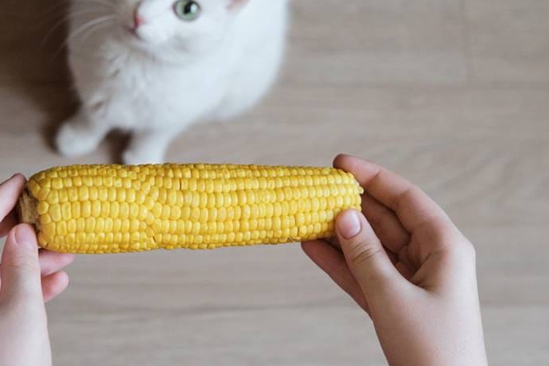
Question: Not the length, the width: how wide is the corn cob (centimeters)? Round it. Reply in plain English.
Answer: Probably around 5 centimetres.

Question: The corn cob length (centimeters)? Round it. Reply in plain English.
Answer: Roughly 21 centimetres at its longest.

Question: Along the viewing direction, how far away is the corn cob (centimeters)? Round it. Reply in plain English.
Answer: Estimated at 62 centimetres.

